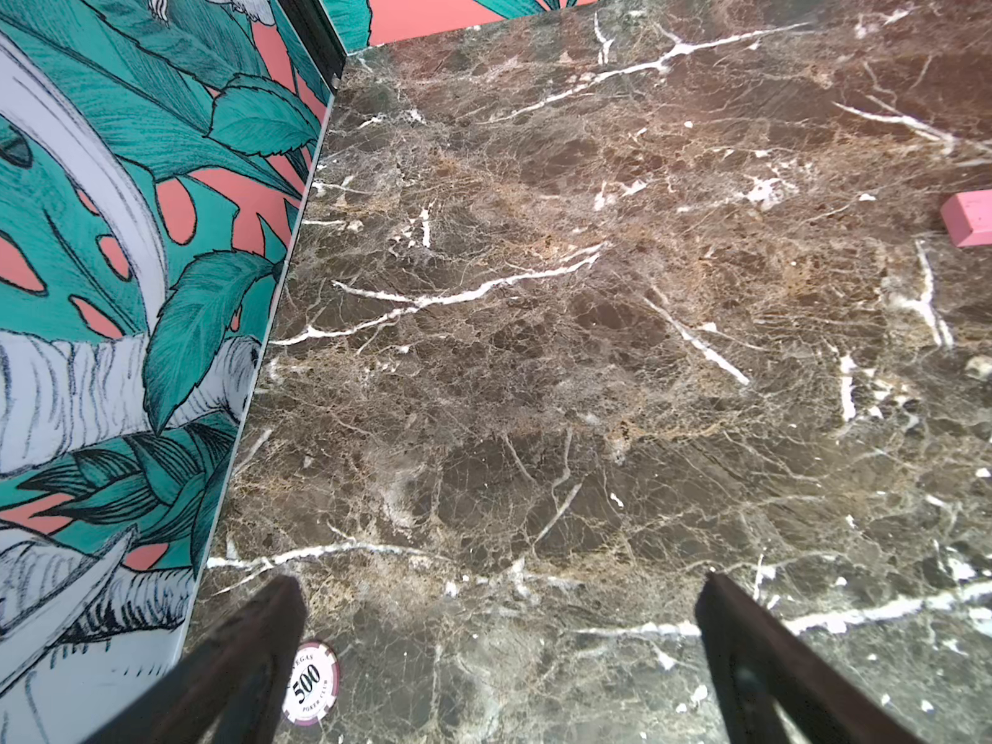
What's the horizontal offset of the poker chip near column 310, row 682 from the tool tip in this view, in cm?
Left by 11.4 cm.
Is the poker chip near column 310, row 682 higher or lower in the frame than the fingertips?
Lower.
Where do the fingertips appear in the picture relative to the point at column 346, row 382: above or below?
Below.
